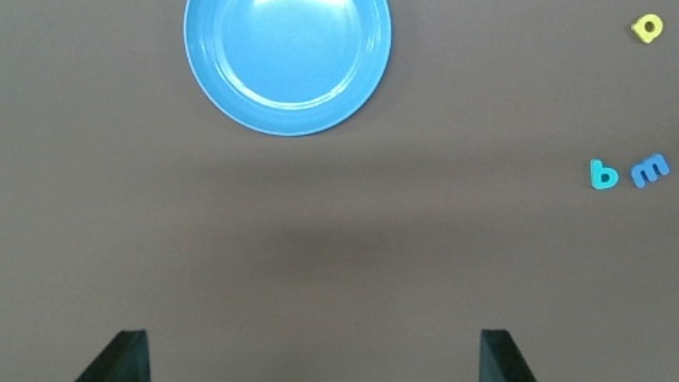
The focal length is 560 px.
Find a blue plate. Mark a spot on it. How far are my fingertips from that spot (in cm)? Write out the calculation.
Where the fingertips would meet: pixel (316, 342), depth: about 16.4 cm
Blue plate: pixel (287, 29), depth: about 55.1 cm
Forward = object depth - fingertip depth = 55.1 - 16.4 = 38.7 cm
Right of the fingertips: about -5.3 cm
Down from the fingertips: about -16.1 cm
Distance = sqrt(forward^2 + right^2 + down^2) = sqrt(38.7^2 + (-5.3)^2 + (-16.1)^2) = 42.2 cm
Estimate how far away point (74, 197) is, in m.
0.584
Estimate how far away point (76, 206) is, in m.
0.586
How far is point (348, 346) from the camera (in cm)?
61.1
